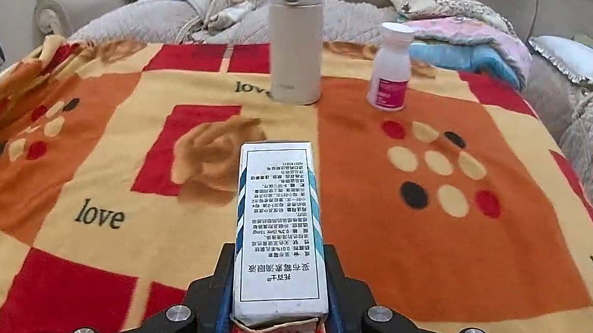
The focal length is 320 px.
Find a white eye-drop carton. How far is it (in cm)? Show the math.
Pixel: (280, 223)
Opposite edges: (237, 236), (320, 231)
Size in pixels = √((320 - 237)² + (236 - 231)²) = 83 px
Actual size ≈ 2.8 cm
Distance = focal length × actual size / size in pixels = 320 × 2.8 / 83 = 10.8 cm
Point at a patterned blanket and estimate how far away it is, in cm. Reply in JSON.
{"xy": [386, 254], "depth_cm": 23.1}
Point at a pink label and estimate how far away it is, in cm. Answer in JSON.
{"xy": [391, 94], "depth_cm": 36.8}
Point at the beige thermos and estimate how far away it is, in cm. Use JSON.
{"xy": [295, 34], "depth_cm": 33.2}
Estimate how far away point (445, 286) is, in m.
0.206
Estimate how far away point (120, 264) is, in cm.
22.6
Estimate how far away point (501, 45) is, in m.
0.759
